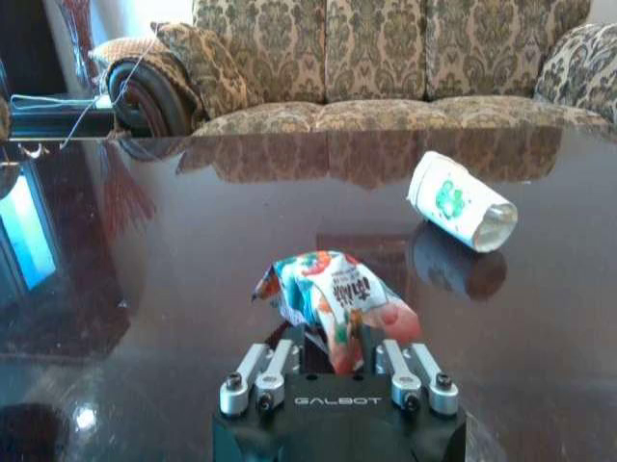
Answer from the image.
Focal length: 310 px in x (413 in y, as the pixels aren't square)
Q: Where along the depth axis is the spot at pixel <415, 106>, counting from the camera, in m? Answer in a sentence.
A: From the lens, the spot at pixel <415, 106> is about 1.33 meters away.
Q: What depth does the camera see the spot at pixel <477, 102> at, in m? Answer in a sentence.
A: The spot at pixel <477, 102> sits 1.36 meters from the camera.
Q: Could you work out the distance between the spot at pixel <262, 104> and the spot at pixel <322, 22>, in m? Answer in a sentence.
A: The spot at pixel <262, 104> and the spot at pixel <322, 22> sit about 0.45 meters from each other.
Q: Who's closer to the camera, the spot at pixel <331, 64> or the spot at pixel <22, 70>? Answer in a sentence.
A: Between the spot at pixel <331, 64> and the spot at pixel <22, 70>, the lens is nearest to the spot at pixel <331, 64>.
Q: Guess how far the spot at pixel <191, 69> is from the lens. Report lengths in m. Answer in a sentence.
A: The depth of the spot at pixel <191, 69> is 1.34 meters.
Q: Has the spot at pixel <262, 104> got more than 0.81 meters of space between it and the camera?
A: Yes
